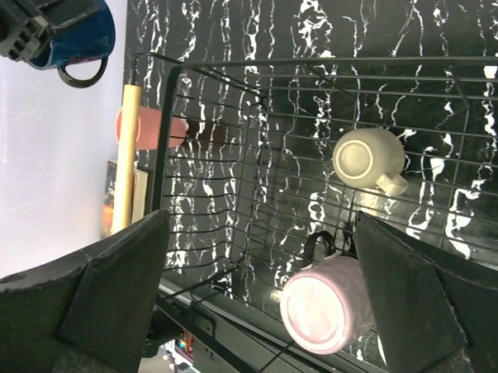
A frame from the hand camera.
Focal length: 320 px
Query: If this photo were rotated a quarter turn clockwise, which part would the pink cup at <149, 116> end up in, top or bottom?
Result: top
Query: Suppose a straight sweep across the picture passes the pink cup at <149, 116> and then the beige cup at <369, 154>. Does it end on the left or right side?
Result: right
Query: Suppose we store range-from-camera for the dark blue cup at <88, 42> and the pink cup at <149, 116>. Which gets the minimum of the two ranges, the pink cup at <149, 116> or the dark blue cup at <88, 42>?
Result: the dark blue cup
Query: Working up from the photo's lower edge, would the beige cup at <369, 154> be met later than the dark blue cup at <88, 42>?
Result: no
